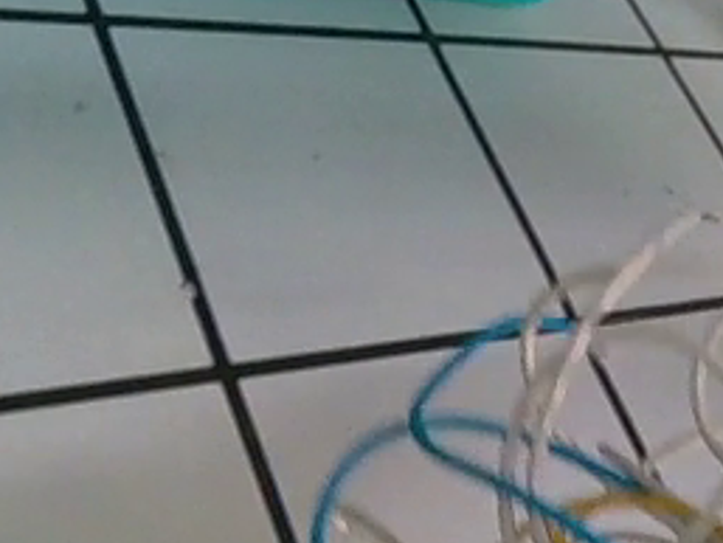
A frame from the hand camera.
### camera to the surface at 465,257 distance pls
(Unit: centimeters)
Around 29cm.

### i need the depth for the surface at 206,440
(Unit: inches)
Around 9in.

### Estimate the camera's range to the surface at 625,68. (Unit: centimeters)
Around 37cm.

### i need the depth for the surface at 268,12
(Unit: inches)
Around 12in.

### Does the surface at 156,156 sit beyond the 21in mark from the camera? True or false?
False.

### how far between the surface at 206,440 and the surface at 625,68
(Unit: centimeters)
Around 21cm.

